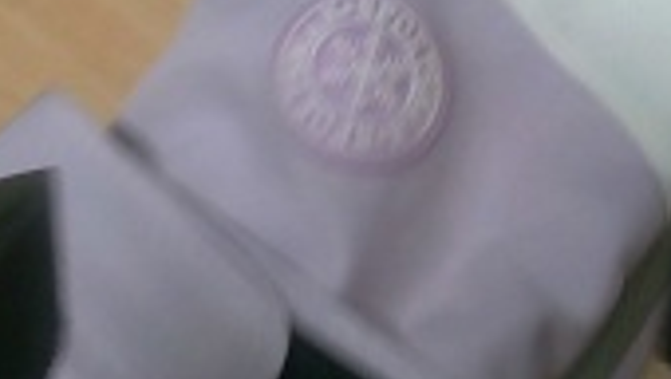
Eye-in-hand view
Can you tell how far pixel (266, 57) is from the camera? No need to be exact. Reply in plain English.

The depth is 14 cm.

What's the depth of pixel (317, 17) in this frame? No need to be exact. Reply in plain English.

About 14 cm.

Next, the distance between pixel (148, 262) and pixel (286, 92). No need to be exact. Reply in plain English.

That's roughly 3 cm.

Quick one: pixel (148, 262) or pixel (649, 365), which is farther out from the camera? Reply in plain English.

The farther one is pixel (649, 365).

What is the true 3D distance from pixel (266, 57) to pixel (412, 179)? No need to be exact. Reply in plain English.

About 3 cm apart.

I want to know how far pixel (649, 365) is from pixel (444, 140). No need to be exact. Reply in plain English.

Estimated: 8 cm.

